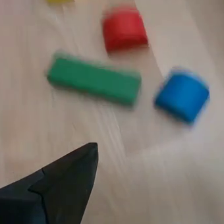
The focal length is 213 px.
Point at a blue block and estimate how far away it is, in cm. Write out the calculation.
Position in the image: (182, 96)
Endpoints: (163, 83), (202, 107)
Size in pixels = √((202 − 163)² + (107 − 83)²) = 46 px
True size ≈ 3.6 cm
Depth = focal length × true size ÷ size in pixels = 213 × 3.6 ÷ 46 = 16.7 cm
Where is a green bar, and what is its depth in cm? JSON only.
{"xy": [94, 80], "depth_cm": 16.7}
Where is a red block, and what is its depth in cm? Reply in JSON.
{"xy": [124, 30], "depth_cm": 17.2}
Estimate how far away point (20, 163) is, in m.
0.163
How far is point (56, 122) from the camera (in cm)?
17.2
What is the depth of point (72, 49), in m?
0.190
